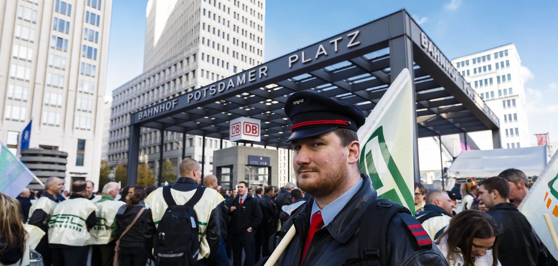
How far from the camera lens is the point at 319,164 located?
156cm

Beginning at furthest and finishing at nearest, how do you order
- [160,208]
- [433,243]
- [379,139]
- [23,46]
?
[23,46]
[160,208]
[379,139]
[433,243]

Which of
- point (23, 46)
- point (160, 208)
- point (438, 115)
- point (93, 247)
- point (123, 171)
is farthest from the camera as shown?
point (123, 171)

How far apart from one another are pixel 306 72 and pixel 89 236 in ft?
31.1

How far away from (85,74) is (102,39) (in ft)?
21.2

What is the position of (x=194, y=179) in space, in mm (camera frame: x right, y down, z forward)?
(-1094, 594, 4770)

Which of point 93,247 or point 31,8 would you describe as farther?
point 31,8

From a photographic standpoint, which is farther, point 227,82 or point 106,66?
point 106,66

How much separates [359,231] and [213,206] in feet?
11.6

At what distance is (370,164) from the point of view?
8.09ft

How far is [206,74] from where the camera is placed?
7175cm

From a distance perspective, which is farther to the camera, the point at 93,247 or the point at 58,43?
the point at 58,43

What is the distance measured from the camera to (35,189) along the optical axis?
15555mm

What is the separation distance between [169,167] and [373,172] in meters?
71.4

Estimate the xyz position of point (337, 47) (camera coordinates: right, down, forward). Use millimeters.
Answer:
(1887, -2745, 11930)

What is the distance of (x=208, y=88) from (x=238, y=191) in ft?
31.8

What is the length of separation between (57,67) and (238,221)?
53.2m

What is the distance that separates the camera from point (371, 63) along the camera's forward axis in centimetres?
1429

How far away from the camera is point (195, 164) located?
15.8ft

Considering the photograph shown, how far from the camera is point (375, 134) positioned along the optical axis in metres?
2.48

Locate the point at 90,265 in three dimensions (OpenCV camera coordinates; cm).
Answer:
(-390, 274, 767)

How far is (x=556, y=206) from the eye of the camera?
3184mm

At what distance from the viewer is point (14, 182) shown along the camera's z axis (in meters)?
5.02
